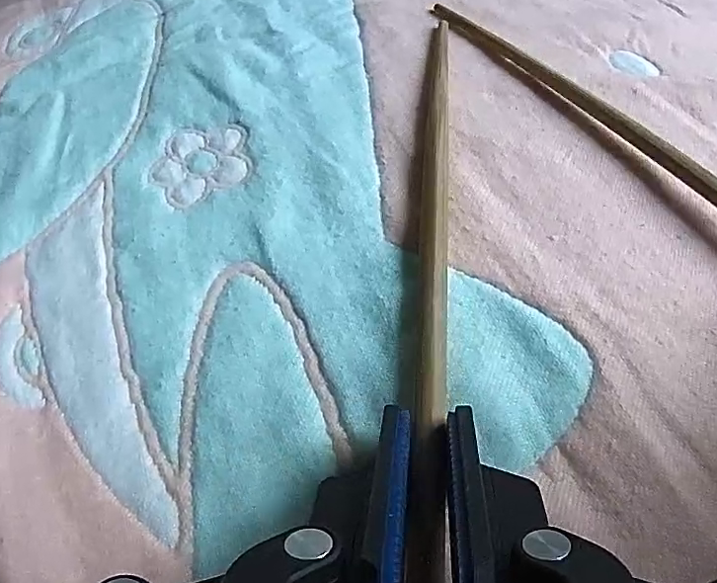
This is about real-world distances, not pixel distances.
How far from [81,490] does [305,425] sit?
0.06 m

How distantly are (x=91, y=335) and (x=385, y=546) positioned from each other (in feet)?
0.37

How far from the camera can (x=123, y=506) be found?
129 millimetres

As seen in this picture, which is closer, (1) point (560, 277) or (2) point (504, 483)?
(2) point (504, 483)

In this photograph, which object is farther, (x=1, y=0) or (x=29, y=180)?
(x=1, y=0)

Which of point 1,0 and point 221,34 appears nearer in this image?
point 221,34

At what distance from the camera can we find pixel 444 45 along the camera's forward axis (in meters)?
0.23

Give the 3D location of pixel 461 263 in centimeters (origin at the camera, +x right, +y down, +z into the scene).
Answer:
(2.8, -0.8, 16.3)

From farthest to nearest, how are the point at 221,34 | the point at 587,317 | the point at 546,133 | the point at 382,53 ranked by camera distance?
the point at 221,34, the point at 382,53, the point at 546,133, the point at 587,317

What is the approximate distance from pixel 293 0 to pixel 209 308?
0.18 metres

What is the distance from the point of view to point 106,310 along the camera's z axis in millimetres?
164

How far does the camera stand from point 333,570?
79mm

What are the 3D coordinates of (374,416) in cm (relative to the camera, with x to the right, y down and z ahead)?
(0.3, 2.9, 13.8)

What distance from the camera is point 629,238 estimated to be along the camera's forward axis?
6.40 inches

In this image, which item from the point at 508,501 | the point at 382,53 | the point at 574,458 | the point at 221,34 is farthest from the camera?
the point at 221,34

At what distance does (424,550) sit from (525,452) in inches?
1.30

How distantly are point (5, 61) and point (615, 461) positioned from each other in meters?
0.33

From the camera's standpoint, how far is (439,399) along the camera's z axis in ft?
0.44

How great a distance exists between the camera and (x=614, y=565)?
7.2 centimetres

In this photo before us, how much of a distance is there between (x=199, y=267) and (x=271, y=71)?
9.7cm

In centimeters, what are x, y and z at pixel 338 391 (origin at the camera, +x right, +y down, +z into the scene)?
(-0.5, 2.4, 14.4)

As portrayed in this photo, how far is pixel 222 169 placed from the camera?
7.75 inches

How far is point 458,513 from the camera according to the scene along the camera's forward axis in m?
0.09
